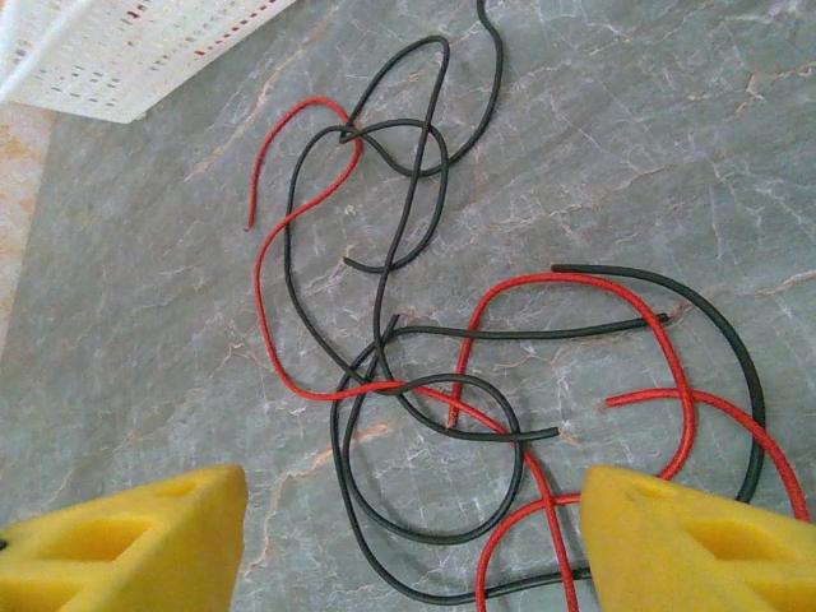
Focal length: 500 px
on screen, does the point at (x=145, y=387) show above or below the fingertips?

above

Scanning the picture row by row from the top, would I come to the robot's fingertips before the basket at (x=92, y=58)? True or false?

false

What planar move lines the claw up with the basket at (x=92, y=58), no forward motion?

left 23.3 centimetres; up 7.5 centimetres

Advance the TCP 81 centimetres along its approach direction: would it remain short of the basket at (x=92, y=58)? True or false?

false

